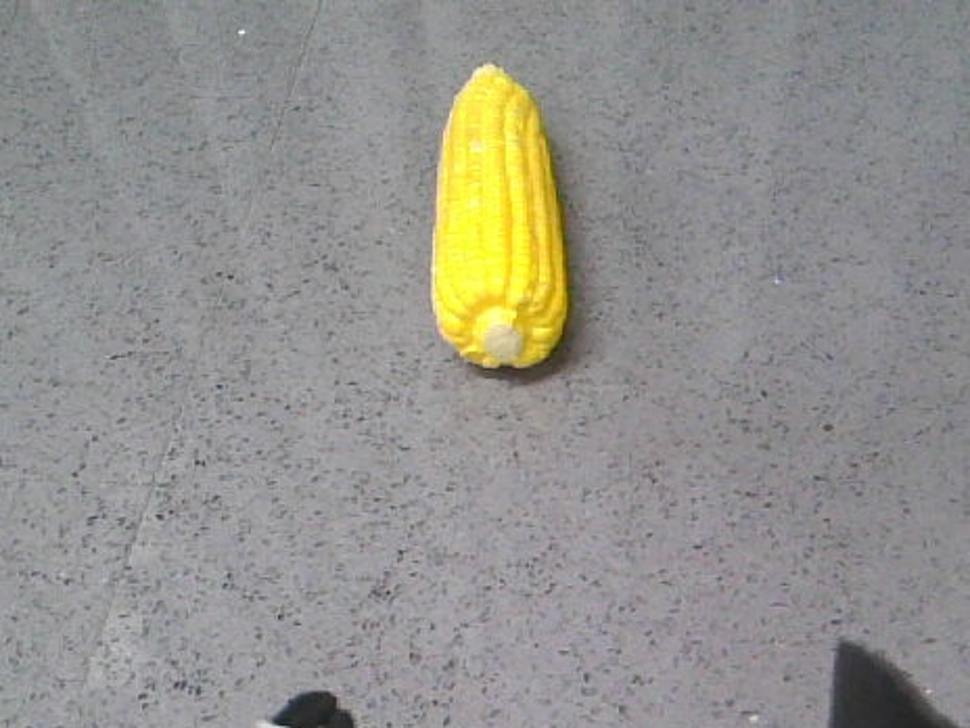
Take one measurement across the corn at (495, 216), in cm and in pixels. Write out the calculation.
Actual size ≈ 5.0 cm
Edges: (435, 216), (563, 216)
Size in pixels = 563 − 435 = 128 px
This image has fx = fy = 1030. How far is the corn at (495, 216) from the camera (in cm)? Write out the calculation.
Depth = focal length × actual size ÷ size in pixels = 1030 × 5.0 ÷ 128 = 40.2 cm
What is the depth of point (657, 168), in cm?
47.6
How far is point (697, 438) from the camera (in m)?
0.37
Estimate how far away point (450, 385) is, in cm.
38.8
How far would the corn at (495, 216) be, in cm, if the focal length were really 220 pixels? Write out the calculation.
Depth = focal length × actual size ÷ size in pixels = 220 × 5.0 ÷ 128 = 8.6 cm
